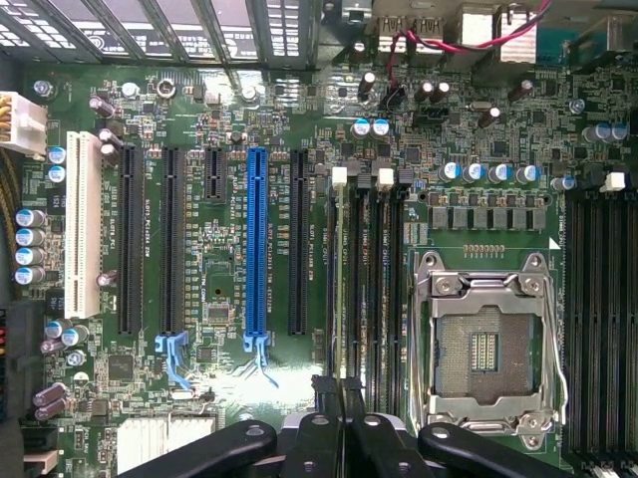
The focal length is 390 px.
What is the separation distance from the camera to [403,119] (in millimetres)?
202

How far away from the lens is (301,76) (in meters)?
0.200

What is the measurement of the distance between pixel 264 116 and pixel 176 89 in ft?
0.150

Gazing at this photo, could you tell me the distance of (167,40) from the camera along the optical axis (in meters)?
0.173

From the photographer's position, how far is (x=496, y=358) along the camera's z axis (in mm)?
202

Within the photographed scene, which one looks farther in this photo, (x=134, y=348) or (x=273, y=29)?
(x=134, y=348)

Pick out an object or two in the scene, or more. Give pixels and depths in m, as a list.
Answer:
- empty processor socket (485,349): 0.202 m

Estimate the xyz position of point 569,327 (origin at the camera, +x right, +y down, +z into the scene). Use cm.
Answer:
(13.3, 4.4, 20.5)

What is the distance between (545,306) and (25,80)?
28.6 centimetres

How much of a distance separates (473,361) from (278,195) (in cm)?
13.1

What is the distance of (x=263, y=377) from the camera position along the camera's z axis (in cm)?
19.8

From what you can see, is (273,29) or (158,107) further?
(158,107)

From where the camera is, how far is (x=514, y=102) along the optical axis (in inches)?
8.11

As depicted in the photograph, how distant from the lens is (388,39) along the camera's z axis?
186 millimetres

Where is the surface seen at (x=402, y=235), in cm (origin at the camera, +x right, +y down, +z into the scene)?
(4.3, -0.4, 20.0)

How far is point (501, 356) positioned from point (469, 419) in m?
0.037

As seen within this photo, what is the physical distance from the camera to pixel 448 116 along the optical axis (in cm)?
20.3
